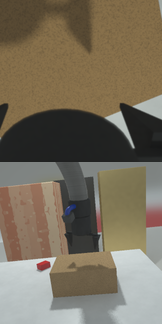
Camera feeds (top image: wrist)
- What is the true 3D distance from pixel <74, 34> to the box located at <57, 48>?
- About 2.1cm.
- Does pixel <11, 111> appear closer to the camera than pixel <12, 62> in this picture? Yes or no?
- No.
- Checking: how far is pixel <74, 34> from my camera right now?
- About 15.8cm.
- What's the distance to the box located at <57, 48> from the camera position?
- About 16.1cm.
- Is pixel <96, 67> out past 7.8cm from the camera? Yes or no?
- Yes.
